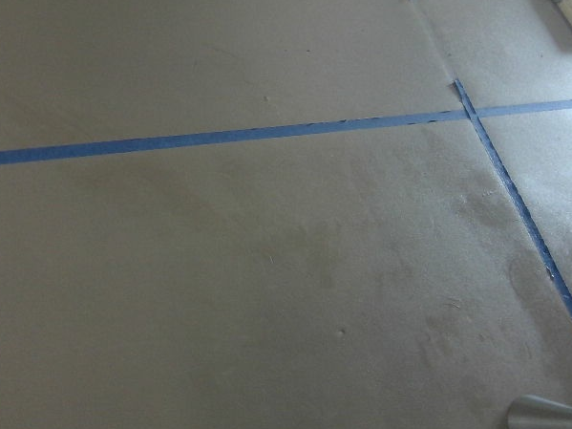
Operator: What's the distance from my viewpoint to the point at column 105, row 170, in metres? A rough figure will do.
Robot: Its depth is about 0.30 m.
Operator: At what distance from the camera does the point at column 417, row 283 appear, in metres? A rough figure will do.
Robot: Close to 0.32 m.
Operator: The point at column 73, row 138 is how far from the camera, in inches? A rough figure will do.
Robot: The depth is 12 in.
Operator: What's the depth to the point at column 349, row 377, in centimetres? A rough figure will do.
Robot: The depth is 28 cm.
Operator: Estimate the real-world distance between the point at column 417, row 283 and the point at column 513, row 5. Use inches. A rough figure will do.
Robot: That's roughly 15 in.
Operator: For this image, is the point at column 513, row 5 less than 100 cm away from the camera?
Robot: yep
